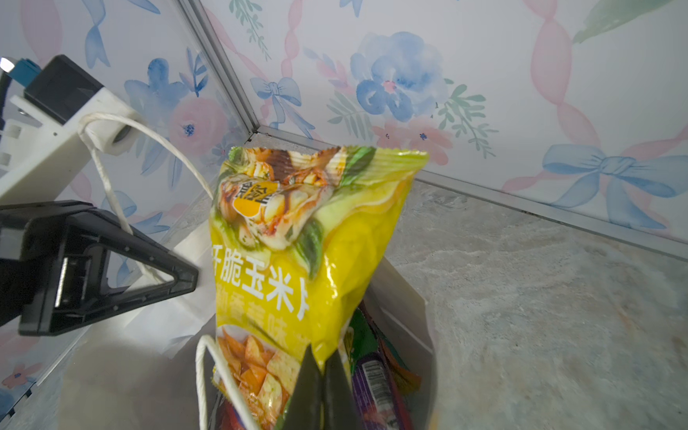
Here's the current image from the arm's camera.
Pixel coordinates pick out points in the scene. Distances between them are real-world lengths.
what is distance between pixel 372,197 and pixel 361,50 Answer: 0.391 metres
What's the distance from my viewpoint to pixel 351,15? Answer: 0.373 metres
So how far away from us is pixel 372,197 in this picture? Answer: 0.090 metres
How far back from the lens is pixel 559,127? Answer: 0.357 metres
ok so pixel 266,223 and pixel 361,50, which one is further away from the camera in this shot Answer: pixel 361,50
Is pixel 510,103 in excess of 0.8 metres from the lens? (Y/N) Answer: N
